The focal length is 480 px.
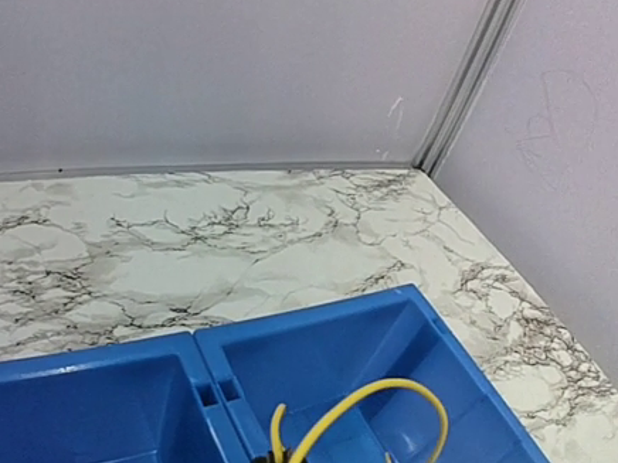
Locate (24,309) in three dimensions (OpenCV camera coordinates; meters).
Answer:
(-0.217, 0.060, 0.319)

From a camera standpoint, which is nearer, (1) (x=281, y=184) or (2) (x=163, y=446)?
(2) (x=163, y=446)

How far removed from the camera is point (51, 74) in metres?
0.401

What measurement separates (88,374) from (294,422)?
173mm

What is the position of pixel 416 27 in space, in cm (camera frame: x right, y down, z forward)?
(14.2, -26.3, 57.4)

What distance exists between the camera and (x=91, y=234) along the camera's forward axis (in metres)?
0.403

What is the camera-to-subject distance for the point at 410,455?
304mm

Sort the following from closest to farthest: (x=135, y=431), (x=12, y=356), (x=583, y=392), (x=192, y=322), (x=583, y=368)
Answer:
1. (x=135, y=431)
2. (x=12, y=356)
3. (x=192, y=322)
4. (x=583, y=392)
5. (x=583, y=368)

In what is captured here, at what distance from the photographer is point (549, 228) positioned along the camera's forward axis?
0.595m

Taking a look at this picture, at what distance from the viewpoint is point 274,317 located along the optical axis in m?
0.248

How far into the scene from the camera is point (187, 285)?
1.296 ft

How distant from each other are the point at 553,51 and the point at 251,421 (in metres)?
0.603

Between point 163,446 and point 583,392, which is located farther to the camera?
point 583,392

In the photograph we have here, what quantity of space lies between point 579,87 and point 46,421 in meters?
0.651

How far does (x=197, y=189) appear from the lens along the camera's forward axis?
1.652 ft

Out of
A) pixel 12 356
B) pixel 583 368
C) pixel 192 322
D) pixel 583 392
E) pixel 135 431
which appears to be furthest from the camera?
pixel 583 368

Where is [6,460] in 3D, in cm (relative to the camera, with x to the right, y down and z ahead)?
(-16.2, 12.6, 20.3)

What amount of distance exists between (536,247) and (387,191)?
0.224 metres

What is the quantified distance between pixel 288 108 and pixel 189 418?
435 mm

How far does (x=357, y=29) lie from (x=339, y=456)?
1.510ft

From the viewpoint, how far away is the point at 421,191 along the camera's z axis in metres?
0.660

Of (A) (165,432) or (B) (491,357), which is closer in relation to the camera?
(A) (165,432)

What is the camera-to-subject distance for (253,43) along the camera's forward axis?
0.489 metres
